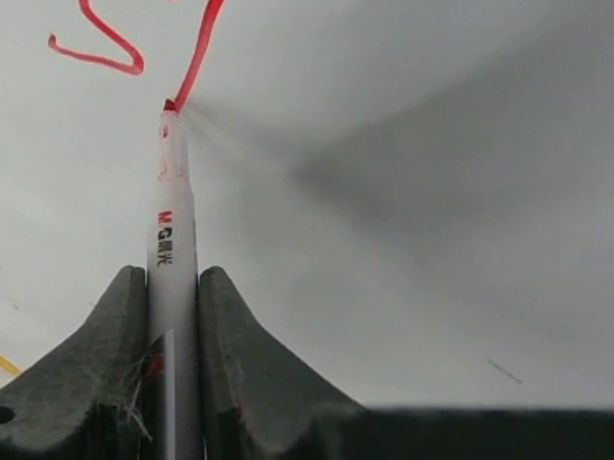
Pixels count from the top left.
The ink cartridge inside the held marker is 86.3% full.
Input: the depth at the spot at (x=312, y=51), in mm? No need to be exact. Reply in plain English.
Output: Judging by eye, the spot at (x=312, y=51) is 165 millimetres from the camera.
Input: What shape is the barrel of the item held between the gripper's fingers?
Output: A long, thin cylinder
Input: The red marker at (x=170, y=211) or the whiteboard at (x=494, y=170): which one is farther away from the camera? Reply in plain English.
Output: Of the red marker at (x=170, y=211) and the whiteboard at (x=494, y=170), the more remote from the camera is the whiteboard.
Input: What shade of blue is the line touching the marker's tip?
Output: It's red, not blue
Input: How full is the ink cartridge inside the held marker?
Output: The ink cartridge is 86.3% full.
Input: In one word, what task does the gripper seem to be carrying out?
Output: Drawing
